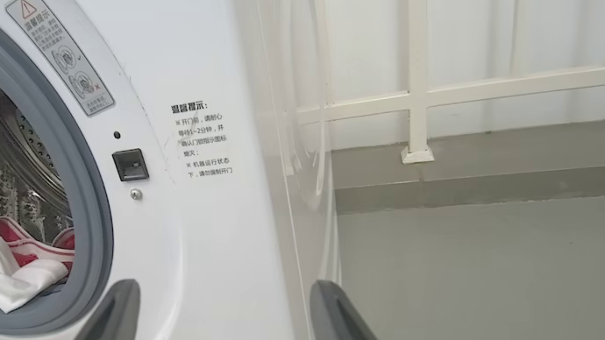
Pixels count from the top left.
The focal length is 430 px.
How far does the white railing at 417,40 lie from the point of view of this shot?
0.97 meters
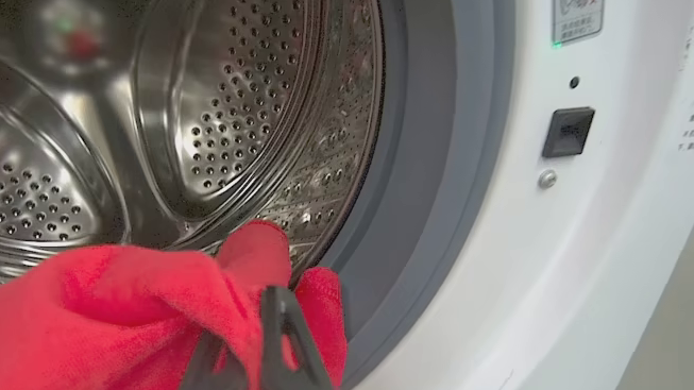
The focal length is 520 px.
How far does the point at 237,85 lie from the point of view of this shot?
0.48 meters
